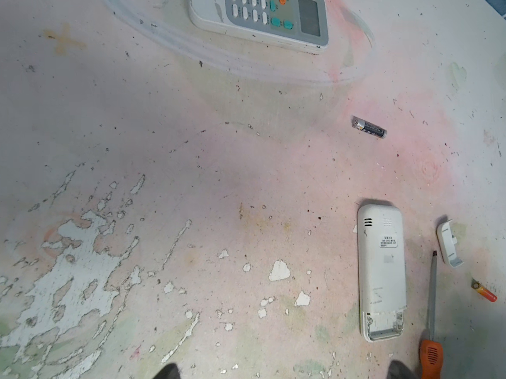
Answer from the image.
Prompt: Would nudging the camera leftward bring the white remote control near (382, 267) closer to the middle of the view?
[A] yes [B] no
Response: [B] no

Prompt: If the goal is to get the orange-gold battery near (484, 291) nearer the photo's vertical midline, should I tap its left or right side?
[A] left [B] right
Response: [B] right

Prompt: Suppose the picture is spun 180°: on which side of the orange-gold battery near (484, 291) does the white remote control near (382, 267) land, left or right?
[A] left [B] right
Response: [B] right

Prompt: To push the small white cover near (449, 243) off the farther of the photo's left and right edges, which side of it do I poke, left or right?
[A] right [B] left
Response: [A] right

